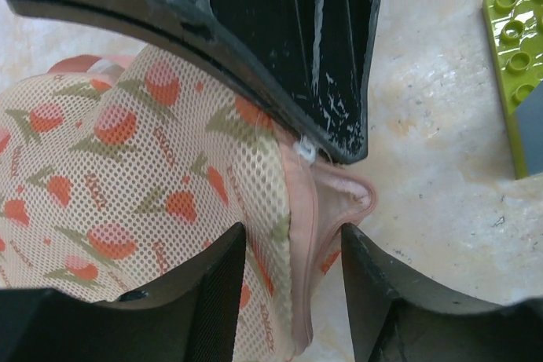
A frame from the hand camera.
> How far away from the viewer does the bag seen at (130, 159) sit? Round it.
18 centimetres
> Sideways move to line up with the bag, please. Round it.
9 centimetres to the left
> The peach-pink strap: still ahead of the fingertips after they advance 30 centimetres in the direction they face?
No
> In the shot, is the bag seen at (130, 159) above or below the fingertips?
Above
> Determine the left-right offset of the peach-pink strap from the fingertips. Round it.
15 centimetres to the left
